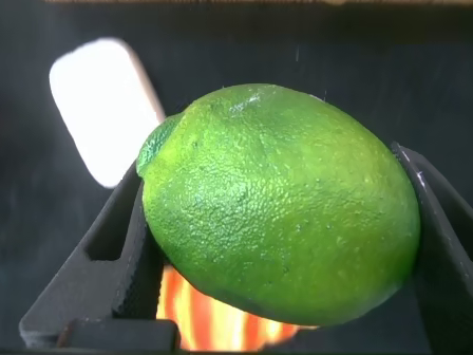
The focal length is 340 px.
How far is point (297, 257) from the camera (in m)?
0.08
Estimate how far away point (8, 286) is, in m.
0.28
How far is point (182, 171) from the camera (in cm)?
8.6
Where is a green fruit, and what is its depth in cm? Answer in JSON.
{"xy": [282, 212], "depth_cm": 7.9}
